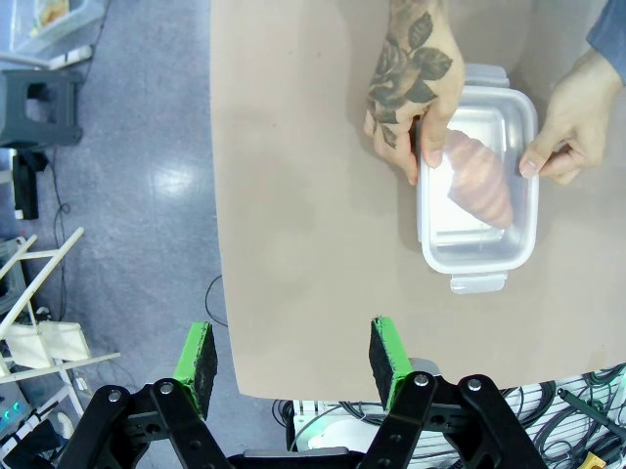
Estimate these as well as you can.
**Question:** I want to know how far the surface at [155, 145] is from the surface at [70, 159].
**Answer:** 0.48 m

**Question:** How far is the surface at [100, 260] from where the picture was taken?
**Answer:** 1.49 m

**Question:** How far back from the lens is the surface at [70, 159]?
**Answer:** 1.37 m

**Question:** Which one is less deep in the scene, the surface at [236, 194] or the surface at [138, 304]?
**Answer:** the surface at [236, 194]

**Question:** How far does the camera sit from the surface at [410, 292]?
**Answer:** 0.42 m

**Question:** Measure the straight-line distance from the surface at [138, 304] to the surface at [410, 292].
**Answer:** 1.45 m

